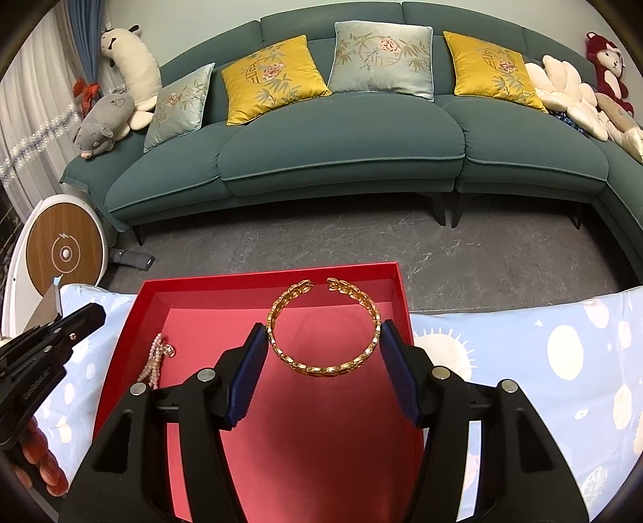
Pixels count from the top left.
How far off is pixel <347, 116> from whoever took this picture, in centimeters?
~62.0 cm.
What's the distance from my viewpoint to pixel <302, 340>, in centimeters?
~19.3 cm.
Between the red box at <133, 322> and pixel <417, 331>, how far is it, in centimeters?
~25.5 cm.
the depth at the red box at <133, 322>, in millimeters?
~180 mm.
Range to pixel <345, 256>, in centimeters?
~78.4 cm.
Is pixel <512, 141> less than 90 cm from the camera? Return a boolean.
True
